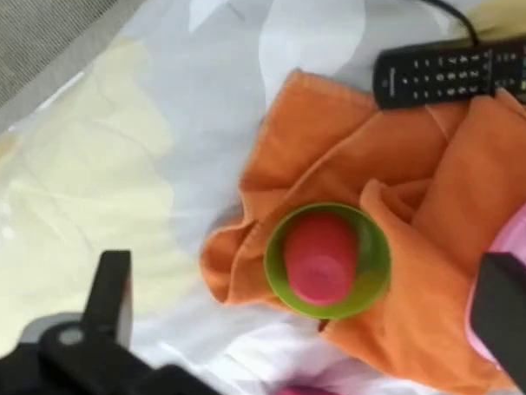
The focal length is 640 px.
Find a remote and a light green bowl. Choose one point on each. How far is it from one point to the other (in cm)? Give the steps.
Remote: at (488, 69), depth ≈ 58.9 cm
Light green bowl: at (374, 262), depth ≈ 62.7 cm
Offset across the image ≈ 20.4 cm
Depth offset = 62.7 − 58.9 = 3.8 cm
Straight-line distance = √(offset across the image² + depth offset²) = √(20.4² + 3.8²) = 20.8 cm
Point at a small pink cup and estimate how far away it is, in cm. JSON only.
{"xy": [320, 256], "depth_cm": 57.6}
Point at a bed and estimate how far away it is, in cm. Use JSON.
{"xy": [88, 196], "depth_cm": 64.8}
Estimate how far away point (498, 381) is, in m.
0.643
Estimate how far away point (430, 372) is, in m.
0.646
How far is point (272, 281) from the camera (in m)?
0.636
